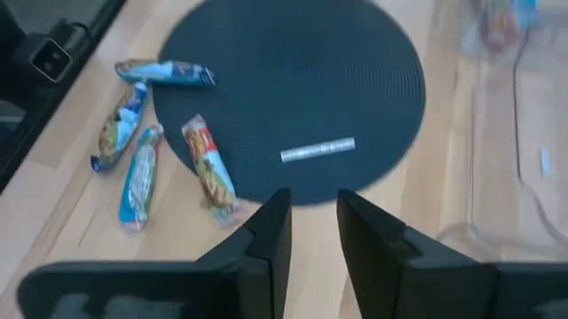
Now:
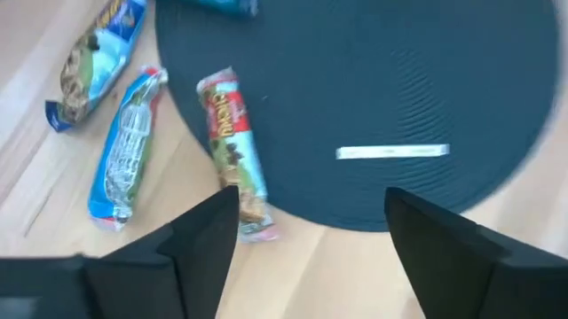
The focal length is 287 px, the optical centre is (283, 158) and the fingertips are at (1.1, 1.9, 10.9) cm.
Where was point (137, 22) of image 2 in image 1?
[142, 101]
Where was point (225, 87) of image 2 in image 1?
[198, 125]
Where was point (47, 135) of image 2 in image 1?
[90, 179]
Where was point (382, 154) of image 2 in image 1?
[310, 152]
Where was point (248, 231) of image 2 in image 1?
[225, 214]
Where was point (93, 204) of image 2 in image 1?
[122, 214]
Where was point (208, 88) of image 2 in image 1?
[187, 128]
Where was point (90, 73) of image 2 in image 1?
[116, 134]
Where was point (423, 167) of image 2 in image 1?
[340, 157]
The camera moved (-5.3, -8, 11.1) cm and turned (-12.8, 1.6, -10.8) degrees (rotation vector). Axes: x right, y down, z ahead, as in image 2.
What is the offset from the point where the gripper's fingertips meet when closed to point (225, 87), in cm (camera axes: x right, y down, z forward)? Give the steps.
Same point in image 1: (198, 125)
Lens distortion: small
With the camera's turn undone = (198, 125) rotated by (12.8, -1.6, 10.8) degrees = (198, 39)
Shift in y = 39 - 87 = -48 px
Pixels from centre = 39 - 158 = -119 px
Depth = (focal length × move down - pixels from centre × move ahead) / shift = (287 × (-8) - (-119) × 11.1) / (-48) = (-2296 - (-1320.9)) / (-48) = -975.1 / (-48) = 20.3 cm
Right of the camera = (x - centre x) × depth / focal length = (225 - 283) × 20.3 / 287 = -4.1 cm
Down from the camera = (y - centre y) × depth / focal length = (87 - 158) × 20.3 / 287 = -5.0 cm
From the fingertips = (right, down, depth) - fingertips = (-4.1, -5.0, 20.3) - (1.1, 1.9, 10.9) = (-5.2, -6.9, 9.4) cm
Would closing now pinch that exact spot? no
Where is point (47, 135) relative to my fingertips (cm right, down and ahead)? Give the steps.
Same point in image 1: (90, 179)
Lens distortion: small
With the camera's turn undone = (90, 179) rotated by (12.8, -1.6, 10.8) degrees = (79, 75)
Shift in y = 75 - 135 = -60 px
Pixels from centre = 75 - 158 = -83 px
Depth = (focal length × move down - pixels from centre × move ahead) / shift = (287 × (-8) - (-83) × 11.1) / (-60) = (-2296 - (-921.3)) / (-60) = -1374.7 / (-60) = 22.9 cm
Right of the camera ≈ -19.1 cm
Down from the camera ≈ -1.9 cm
From the fingertips = (right, down, depth) - fingertips = (-19.1, -1.9, 22.9) - (1.1, 1.9, 10.9) = (-20.2, -3.8, 12.0) cm
Would closing now pinch that exact spot? no
